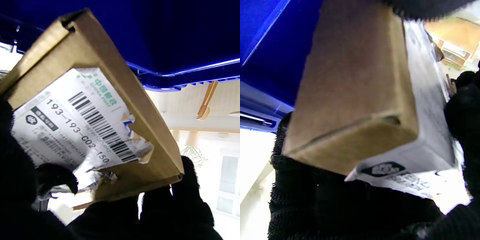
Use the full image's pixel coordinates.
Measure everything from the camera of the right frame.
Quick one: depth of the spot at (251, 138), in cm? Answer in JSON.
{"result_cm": 35.4}

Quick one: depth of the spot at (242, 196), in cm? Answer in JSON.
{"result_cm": 42.2}

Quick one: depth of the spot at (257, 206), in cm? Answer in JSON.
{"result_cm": 55.7}

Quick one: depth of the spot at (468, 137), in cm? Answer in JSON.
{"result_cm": 6.4}

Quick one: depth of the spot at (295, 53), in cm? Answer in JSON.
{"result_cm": 26.2}

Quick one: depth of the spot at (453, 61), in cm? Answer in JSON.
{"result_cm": 74.1}

